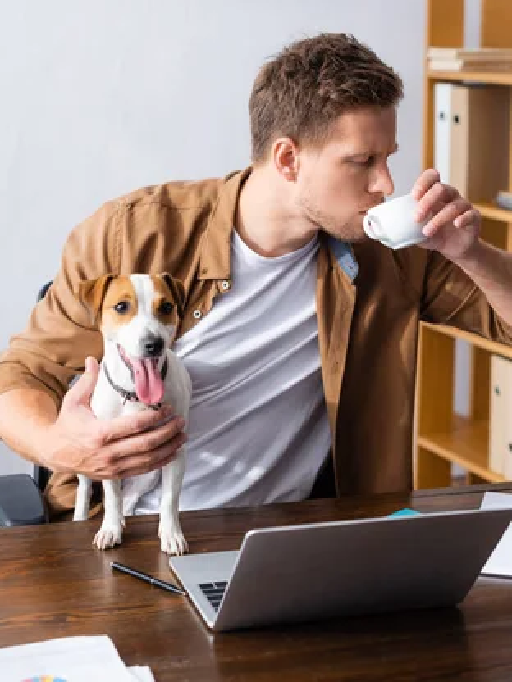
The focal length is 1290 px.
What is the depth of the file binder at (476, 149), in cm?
341.2
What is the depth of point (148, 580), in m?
1.376
